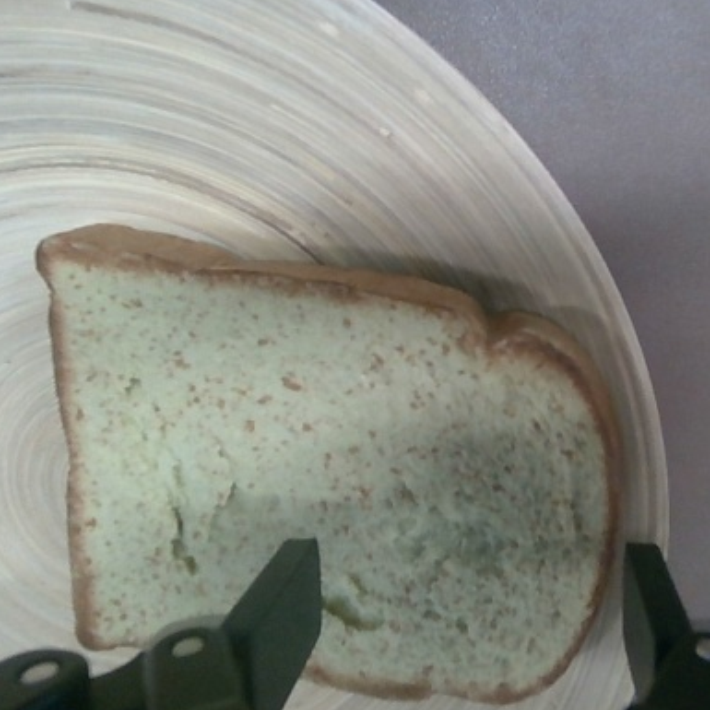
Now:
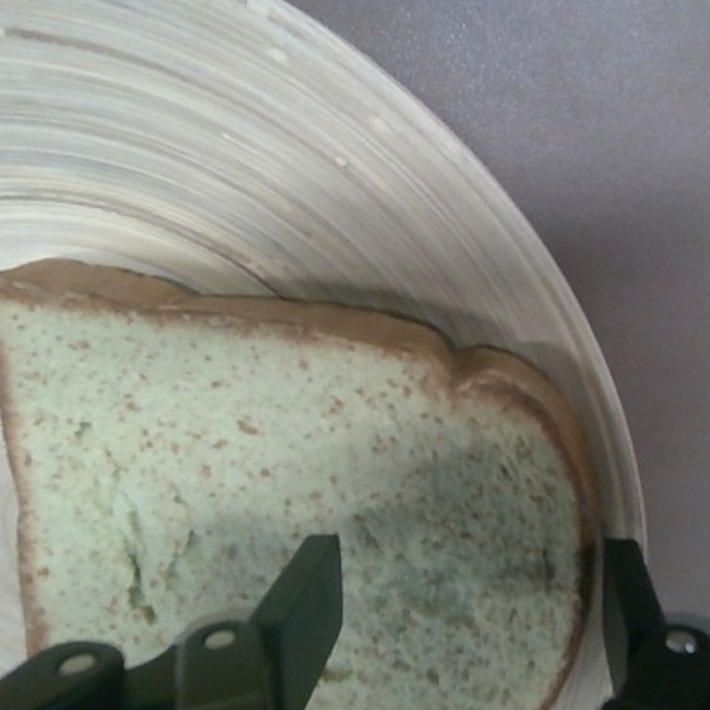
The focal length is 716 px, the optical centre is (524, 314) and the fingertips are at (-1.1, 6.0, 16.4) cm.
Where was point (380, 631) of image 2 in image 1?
[413, 581]
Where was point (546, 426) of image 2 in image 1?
[578, 383]
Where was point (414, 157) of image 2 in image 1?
[454, 127]
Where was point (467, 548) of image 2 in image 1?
[499, 500]
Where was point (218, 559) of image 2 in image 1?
[259, 511]
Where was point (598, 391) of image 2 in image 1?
[625, 355]
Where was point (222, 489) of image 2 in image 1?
[264, 443]
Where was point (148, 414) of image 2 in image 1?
[196, 370]
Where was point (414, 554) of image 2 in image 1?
[447, 506]
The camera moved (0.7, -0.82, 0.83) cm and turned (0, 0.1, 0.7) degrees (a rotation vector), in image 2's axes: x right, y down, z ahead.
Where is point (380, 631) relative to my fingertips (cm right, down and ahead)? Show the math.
In image 1: (413, 581)
Lens distortion: small
Corrected for the turn = (413, 581) rotated by (0, -0.1, -0.7) degrees = (415, 582)
Disparity in y = 582 − 631 = -49 px
Pixels from centre = 582 − 314 = 268 px
Depth = (focal length × move down − pixels from centre × move ahead) ÷ disparity = (716 × (-0.82) − 268 × 0.83) ÷ (-49) = (-587.12 − 222.44) ÷ (-49) = -809.56 ÷ (-49) = 16.5 cm
Right of the camera = (x − centre x) × depth ÷ focal length = (380 − 524) × 16.5 ÷ 716 = -3.3 cm
Down from the camera = (y − centre y) × depth ÷ focal length = (631 − 314) × 16.5 ÷ 716 = 7.3 cm
Offset = (right, down, depth) − fingertips = (-3.3, 7.3, 16.5) − (-1.1, 6.0, 16.4) = (-2.2, 1.3, 0.1) cm
Would the fingertips close on that exact spot? maybe
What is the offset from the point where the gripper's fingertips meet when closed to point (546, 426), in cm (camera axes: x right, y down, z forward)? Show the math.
In image 1: (578, 383)
Lens distortion: small
Corrected for the turn = (578, 383) rotated by (0, -0.1, -0.7) degrees = (578, 382)
Disparity in y = 382 − 426 = -44 px
Pixels from centre = 382 − 314 = 68 px
Depth = (focal length × move down − pixels from centre × move ahead) ÷ disparity = (716 × (-0.82) − 68 × 0.83) ÷ (-44) = (-587.12 − 56.44) ÷ (-44) = -643.56 ÷ (-44) = 14.6 cm
Right of the camera = (x − centre x) × depth ÷ focal length = (546 − 524) × 14.6 ÷ 716 = 0.4 cm
Down from the camera = (y − centre y) × depth ÷ focal length = (426 − 314) × 14.6 ÷ 716 = 2.3 cm
Offset = (right, down, depth) − fingertips = (0.4, 2.3, 14.6) − (-1.1, 6.0, 16.4) = (1.5, -3.7, -1.8) cm
Would the fingertips close on that exact spot? no
